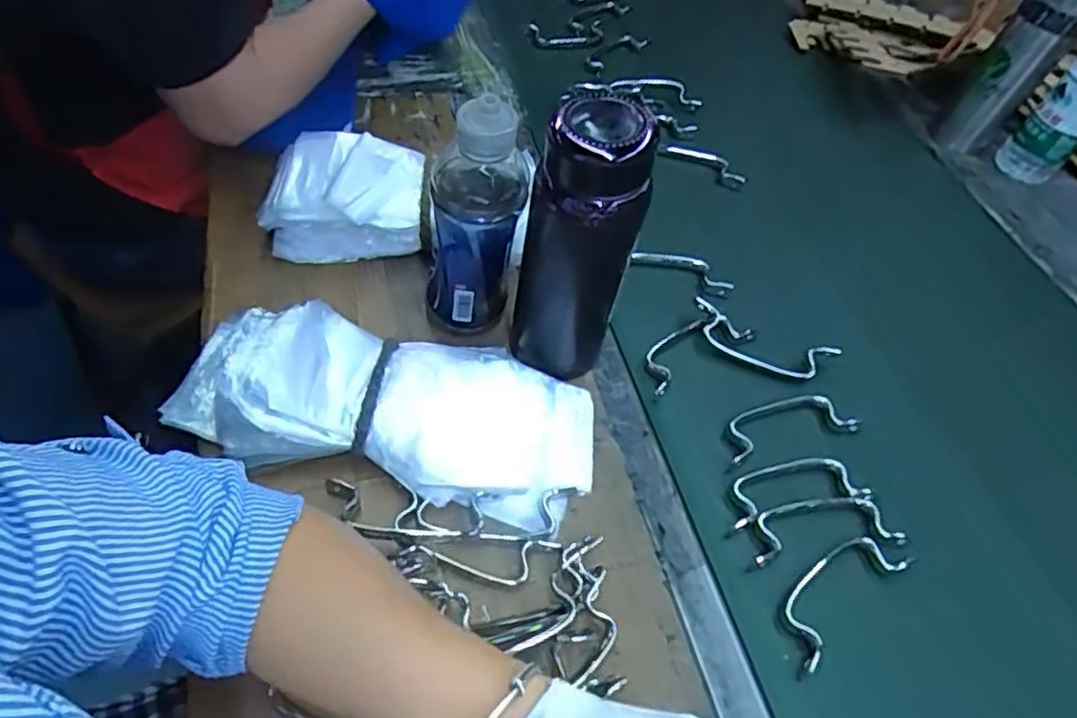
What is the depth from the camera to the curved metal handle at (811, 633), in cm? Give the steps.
Edge pixels: (906, 558), (801, 675)
Real size parallel to the image plane: about 10.9 cm
Size in the image = sqrt((906 - 801)^2 + (675 - 558)^2) = 157 px
Focal length: about 680 px
Depth = focal length * real size / size in the image = 680 * 10.9 / 157 = 47.2 cm
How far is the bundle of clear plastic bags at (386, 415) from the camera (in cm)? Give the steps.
Edge pixels: (191, 367), (594, 463)
Real size parallel to the image plane: about 31.6 cm
Size in the image = sqrt((594 - 191)^2 + (463 - 367)^2) = 414 px
Depth = focal length * real size / size in the image = 680 * 31.6 / 414 = 51.9 cm
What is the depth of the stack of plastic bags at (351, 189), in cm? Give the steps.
Edge pixels: (258, 208), (420, 208)
Real size parallel to the image plane: about 15.1 cm
Size in the image = 420 - 258 = 162 px
Depth = focal length * real size / size in the image = 680 * 15.1 / 162 = 63.4 cm
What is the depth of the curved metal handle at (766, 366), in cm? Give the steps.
Edge pixels: (695, 301), (840, 355)
Real size parallel to the image plane: about 13.6 cm
Size in the image = sqrt((840 - 695)^2 + (355 - 301)^2) = 155 px
Depth = focal length * real size / size in the image = 680 * 13.6 / 155 = 59.7 cm
